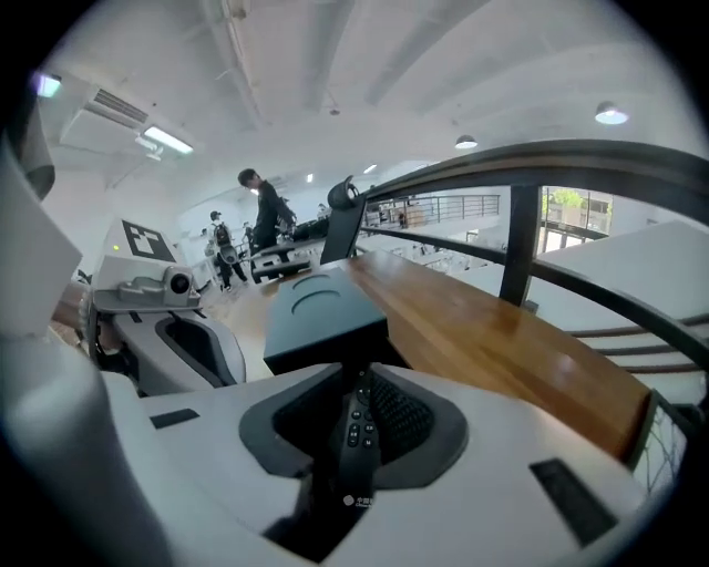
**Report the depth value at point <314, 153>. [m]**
roughly 3.230 m

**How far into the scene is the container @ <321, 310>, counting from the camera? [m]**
roughly 0.234 m

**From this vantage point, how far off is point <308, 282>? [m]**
roughly 0.338 m

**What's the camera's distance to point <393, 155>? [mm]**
roughly 3656 mm

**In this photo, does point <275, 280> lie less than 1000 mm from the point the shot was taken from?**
yes

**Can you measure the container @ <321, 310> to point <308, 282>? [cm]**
roughly 12.2 cm

